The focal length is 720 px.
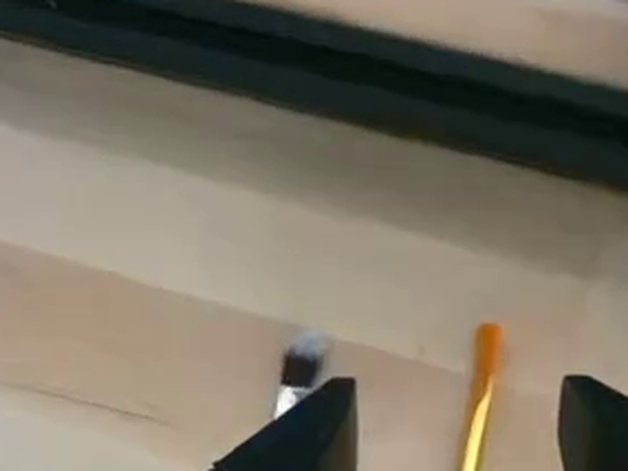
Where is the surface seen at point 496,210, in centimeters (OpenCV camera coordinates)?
(4.5, -0.6, 17.2)

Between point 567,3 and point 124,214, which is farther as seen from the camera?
point 124,214

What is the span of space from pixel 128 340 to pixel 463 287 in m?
0.091

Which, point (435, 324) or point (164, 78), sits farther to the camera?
point (164, 78)

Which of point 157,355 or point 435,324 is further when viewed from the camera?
point 157,355

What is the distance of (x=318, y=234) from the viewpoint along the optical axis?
0.607 feet

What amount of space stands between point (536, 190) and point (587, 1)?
0.149ft

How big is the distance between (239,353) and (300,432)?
0.357 ft

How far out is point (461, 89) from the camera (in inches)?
6.50

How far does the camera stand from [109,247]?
0.201 metres

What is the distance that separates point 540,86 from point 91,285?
12.8cm

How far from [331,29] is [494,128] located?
1.76 inches

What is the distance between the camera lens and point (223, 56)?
18.2 cm

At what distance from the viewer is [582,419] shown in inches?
3.55

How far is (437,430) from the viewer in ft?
0.576

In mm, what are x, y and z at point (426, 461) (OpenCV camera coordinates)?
(29, 57, 176)

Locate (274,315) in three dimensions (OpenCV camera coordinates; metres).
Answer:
(-0.010, 0.021, 0.188)

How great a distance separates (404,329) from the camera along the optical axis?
0.585 ft

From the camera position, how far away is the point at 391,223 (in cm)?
18.0

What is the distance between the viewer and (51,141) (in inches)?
8.13
